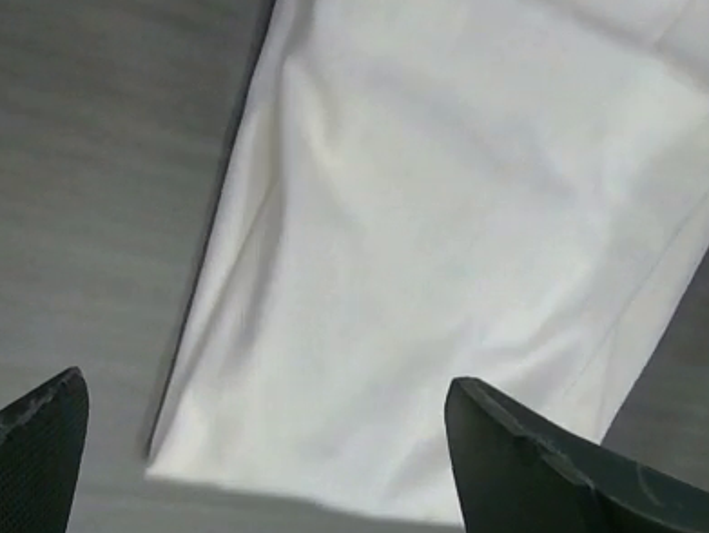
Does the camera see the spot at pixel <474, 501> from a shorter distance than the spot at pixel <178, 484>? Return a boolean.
True
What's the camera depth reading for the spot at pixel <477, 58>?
28.6 cm.
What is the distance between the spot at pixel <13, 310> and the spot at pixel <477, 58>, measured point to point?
Around 20.2 cm.
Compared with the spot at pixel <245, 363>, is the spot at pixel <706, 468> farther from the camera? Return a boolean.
True
